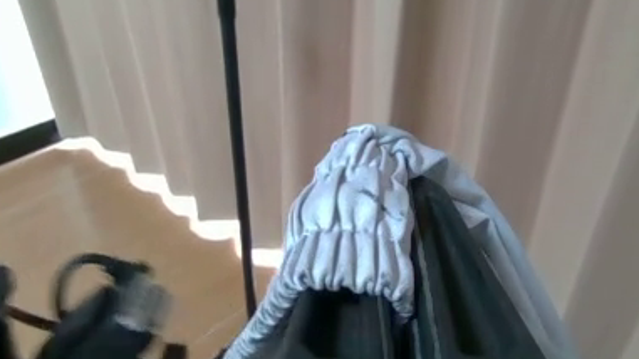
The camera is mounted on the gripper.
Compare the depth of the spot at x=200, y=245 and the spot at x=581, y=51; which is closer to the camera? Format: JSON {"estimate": "spot at x=581, y=51"}
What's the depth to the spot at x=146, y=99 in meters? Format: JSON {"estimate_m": 1.29}
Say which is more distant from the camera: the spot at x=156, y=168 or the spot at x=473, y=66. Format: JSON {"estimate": "spot at x=156, y=168"}
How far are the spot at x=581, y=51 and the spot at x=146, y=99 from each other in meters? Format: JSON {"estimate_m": 0.97}
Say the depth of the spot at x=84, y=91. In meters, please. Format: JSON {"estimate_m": 1.42}
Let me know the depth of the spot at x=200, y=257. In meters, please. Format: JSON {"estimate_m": 1.39}
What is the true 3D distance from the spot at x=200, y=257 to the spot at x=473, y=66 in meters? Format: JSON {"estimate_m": 0.90}
